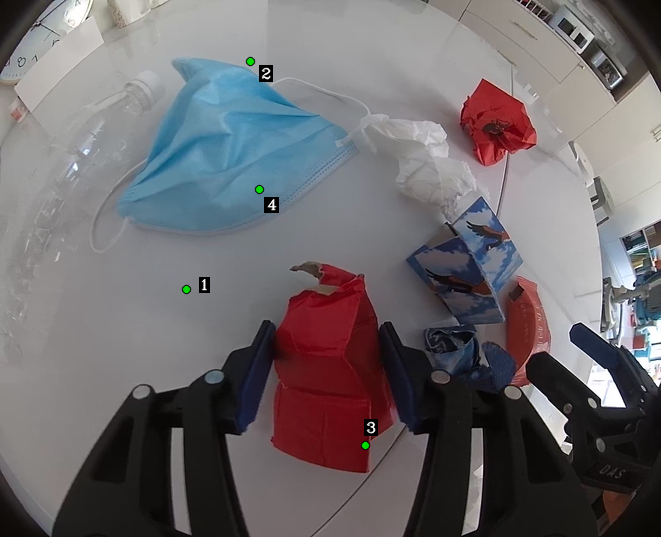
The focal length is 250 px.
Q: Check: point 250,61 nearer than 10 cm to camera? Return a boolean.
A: false
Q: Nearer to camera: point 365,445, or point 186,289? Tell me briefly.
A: It looks like point 365,445 is nearer.
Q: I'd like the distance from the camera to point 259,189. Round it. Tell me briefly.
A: I'd estimate 12 cm.
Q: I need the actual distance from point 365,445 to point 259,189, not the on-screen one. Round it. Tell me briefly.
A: My estimate is 12 cm.
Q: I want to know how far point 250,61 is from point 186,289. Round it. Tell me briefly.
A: Straight line: 21 cm.
